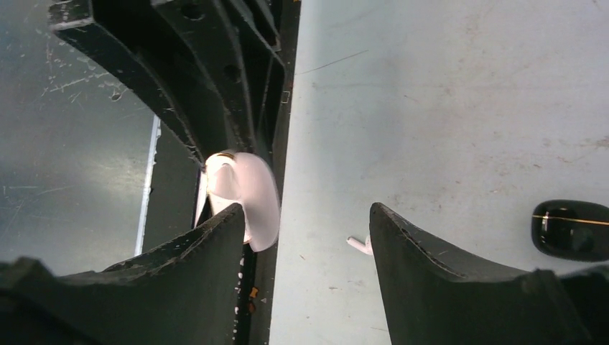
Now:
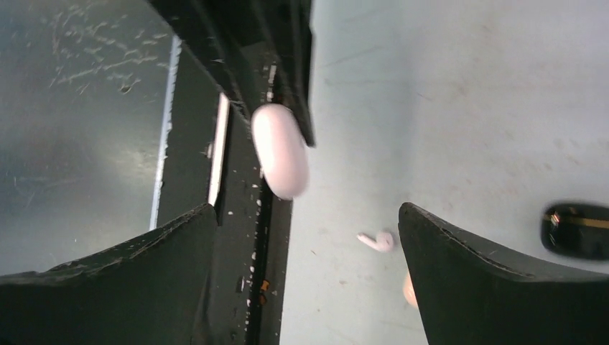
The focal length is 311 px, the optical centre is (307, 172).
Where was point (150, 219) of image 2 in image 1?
[138, 226]
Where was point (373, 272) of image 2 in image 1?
[362, 277]
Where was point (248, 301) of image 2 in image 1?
[236, 309]
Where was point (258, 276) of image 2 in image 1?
[247, 282]
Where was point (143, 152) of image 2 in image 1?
[132, 158]
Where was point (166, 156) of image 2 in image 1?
[155, 162]
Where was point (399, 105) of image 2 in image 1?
[386, 107]
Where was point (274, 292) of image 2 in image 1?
[263, 300]
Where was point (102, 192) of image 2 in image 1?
[91, 200]
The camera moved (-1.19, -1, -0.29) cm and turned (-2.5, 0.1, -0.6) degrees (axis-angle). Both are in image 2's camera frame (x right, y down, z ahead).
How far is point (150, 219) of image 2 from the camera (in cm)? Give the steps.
In image 1: (138, 226)
Lens distortion: small
With the camera's turn undone = (138, 226) rotated by (2.5, -0.1, 0.6) degrees = (138, 210)
Disparity in x = 138 − 150 = -12 px
Pixels from centre = 138 − 307 = -169 px
Depth = (focal length × move right − pixels from centre × move ahead) ÷ disparity = (311 × (-1.19) − (-169) × (-0.29)) ÷ (-12) = (-370.09 − 49.01) ÷ (-12) = -419.1 ÷ (-12) = 34.9 cm
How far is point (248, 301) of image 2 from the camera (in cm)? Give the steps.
In image 1: (236, 309)
Lens distortion: small
With the camera's turn undone = (236, 309) rotated by (2.5, -0.1, 0.6) degrees = (235, 292)
Disparity in x = 235 − 248 = -13 px
Pixels from centre = 235 − 307 = -72 px
Depth = (focal length × move right − pixels from centre × move ahead) ÷ disparity = (311 × (-1.19) − (-72) × (-0.29)) ÷ (-13) = (-370.09 − 20.88) ÷ (-13) = -390.97 ÷ (-13) = 30.1 cm
